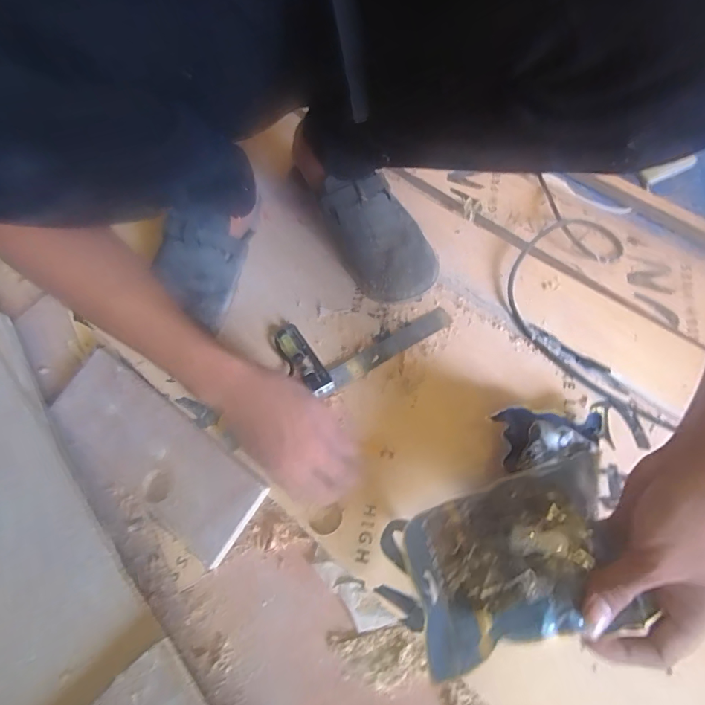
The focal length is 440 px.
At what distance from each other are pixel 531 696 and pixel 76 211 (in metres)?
0.49

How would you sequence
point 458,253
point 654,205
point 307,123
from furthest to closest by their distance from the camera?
point 654,205 > point 458,253 > point 307,123

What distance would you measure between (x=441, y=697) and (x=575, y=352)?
0.38m

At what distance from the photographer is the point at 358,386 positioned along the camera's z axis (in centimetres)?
51.0

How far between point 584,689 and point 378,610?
0.18 meters

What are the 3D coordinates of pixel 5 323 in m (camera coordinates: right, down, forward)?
(-0.428, -0.036, 0.545)

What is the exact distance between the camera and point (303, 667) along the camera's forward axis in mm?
409

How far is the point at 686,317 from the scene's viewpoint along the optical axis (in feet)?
1.84

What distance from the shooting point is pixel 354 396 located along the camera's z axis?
0.50 metres

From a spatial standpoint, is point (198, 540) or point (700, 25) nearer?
point (700, 25)

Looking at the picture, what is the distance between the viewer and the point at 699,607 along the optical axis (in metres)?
0.28

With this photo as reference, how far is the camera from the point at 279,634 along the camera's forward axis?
16.67 inches

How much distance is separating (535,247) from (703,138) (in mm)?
389

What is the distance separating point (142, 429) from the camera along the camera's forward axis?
0.50m

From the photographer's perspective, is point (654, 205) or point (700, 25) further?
point (654, 205)

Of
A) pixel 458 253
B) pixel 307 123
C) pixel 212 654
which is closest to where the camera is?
pixel 212 654

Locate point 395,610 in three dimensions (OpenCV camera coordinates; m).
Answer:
(0.039, 0.235, 0.402)

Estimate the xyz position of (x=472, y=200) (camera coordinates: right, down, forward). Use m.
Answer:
(0.182, -0.230, 0.669)

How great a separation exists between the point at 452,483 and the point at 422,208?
0.41m

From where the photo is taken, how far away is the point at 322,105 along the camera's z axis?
0.47 meters

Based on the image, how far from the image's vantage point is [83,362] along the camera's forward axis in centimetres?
55.7

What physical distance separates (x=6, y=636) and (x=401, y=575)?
0.37 metres

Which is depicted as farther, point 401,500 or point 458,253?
point 458,253
